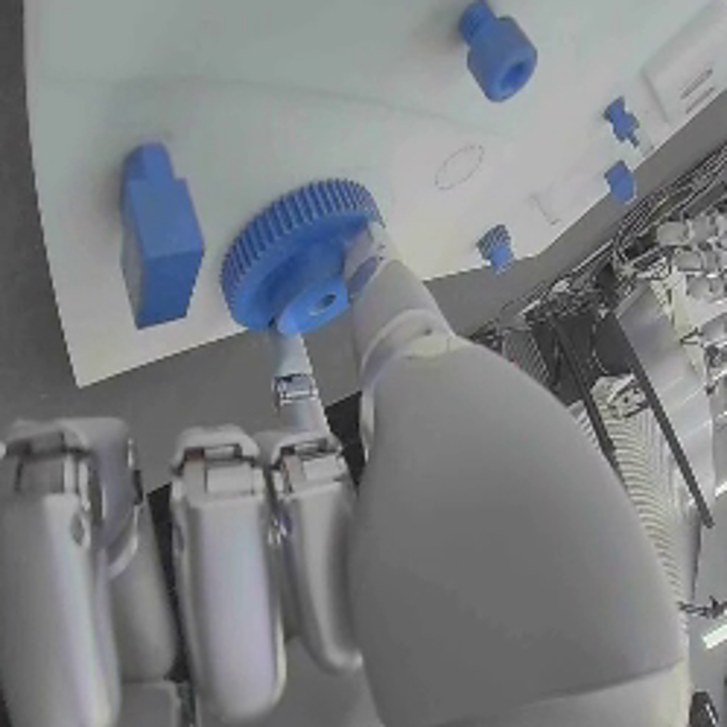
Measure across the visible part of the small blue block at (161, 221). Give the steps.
True size ≈ 3.1 cm
Edges: (157, 143), (167, 321)
Size in pixels = √((167 − 157)² + (321 − 143)²) = 178 px
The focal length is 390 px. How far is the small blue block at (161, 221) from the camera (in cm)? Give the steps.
Depth = focal length × true size ÷ size in pixels = 390 × 3.1 ÷ 178 = 6.8 cm
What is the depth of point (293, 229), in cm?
11.1
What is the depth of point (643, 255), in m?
0.646
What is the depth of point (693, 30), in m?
0.124
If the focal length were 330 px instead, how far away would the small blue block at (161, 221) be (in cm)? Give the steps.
Depth = focal length × true size ÷ size in pixels = 330 × 3.1 ÷ 178 = 5.7 cm
